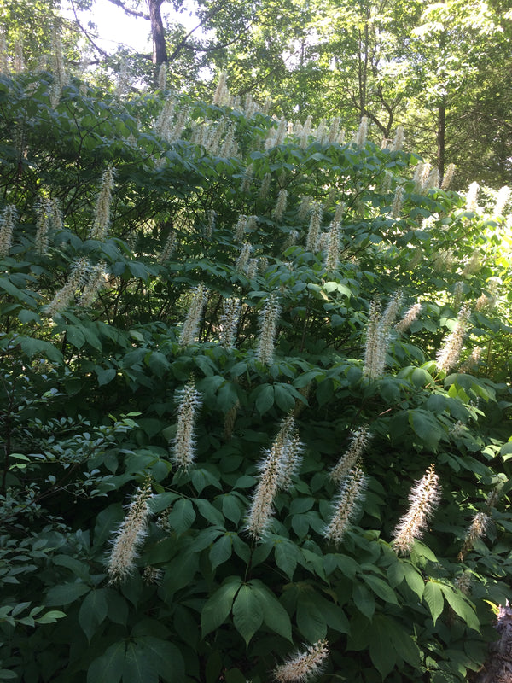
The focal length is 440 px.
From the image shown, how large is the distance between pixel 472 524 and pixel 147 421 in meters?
2.39

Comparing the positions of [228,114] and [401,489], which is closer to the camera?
[401,489]

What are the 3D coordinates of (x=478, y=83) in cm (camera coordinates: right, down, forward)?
(774, -899, 1517)

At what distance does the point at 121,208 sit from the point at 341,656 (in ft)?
16.4

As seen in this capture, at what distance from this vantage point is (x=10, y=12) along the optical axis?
480 inches

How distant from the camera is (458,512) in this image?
11.5 ft

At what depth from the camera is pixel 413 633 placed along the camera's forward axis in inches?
100

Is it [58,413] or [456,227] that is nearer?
[58,413]

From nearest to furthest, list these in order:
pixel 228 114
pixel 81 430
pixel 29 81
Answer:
pixel 81 430, pixel 29 81, pixel 228 114

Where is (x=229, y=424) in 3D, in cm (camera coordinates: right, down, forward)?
(-19, 57, 301)

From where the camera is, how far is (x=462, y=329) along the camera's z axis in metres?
2.93

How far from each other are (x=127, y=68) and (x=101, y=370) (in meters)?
4.27

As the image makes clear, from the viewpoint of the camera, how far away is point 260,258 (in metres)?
4.75

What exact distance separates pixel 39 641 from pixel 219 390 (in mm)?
1497

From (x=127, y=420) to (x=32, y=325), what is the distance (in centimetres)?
216

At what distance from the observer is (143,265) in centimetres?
337

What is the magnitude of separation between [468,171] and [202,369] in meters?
18.9

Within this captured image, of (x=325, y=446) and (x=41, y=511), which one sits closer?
(x=41, y=511)

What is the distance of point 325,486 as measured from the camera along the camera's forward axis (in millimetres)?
2771

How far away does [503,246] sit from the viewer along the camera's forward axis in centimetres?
506

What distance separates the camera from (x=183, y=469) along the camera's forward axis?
7.90ft

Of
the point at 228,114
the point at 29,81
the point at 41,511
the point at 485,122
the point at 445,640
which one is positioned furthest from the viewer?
the point at 485,122

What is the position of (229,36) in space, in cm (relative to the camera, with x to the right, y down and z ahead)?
(-103, -1165, 1664)
